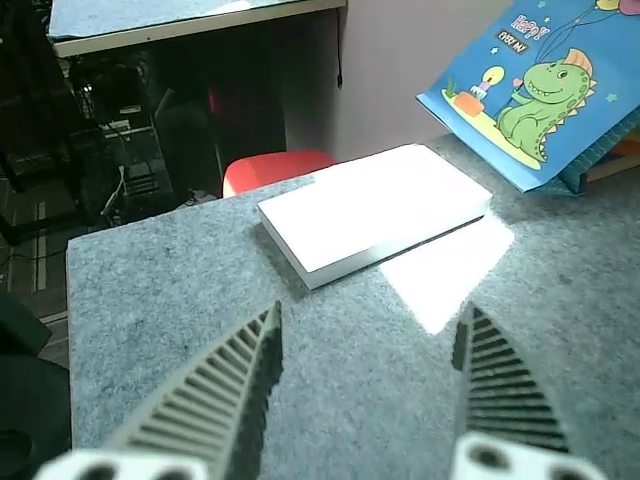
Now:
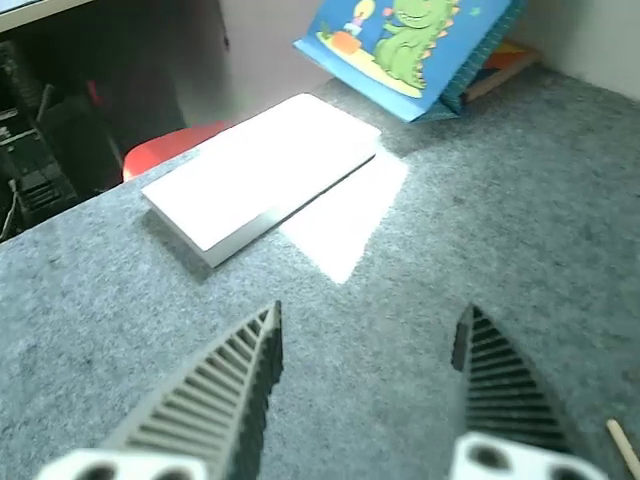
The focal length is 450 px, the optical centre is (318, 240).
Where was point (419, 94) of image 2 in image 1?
[538, 166]
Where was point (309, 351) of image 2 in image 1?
[391, 393]
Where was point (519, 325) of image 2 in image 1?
[617, 425]
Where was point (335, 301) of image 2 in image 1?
[424, 351]
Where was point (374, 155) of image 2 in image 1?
[482, 216]
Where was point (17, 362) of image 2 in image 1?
[125, 331]
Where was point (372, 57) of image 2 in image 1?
[494, 122]
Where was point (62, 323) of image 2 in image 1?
[168, 306]
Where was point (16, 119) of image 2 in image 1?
[138, 115]
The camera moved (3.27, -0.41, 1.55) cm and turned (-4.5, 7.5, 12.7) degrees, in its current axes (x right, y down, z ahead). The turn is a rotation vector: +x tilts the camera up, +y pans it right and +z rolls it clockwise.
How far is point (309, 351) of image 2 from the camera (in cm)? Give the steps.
Match in image 1: (391, 393)
Lens distortion: small
Without the rotation = (391, 393) rotated by (4.5, -7.5, -12.7) degrees = (358, 340)
Parallax in x = 358 − 309 = 49 px
Pixels from centre = 358 − 318 = 40 px
Depth = (focal length × move right − pixels from centre × move ahead) ÷ parallax = (450 × 3.27 − 40 × 1.55) ÷ 49 = (1471.5 − 62) ÷ 49 = 1409.5 ÷ 49 = 28.8 cm
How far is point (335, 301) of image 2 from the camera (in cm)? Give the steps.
Match in image 1: (424, 351)
Lens distortion: small
Without the rotation = (424, 351) rotated by (4.5, -7.5, -12.7) degrees = (380, 294)
Parallax in x = 380 − 335 = 45 px
Pixels from centre = 380 − 318 = 62 px
Depth = (focal length × move right − pixels from centre × move ahead) ÷ parallax = (450 × 3.27 − 62 × 1.55) ÷ 45 = (1471.5 − 96.1) ÷ 45 = 1375.4 ÷ 45 = 30.6 cm
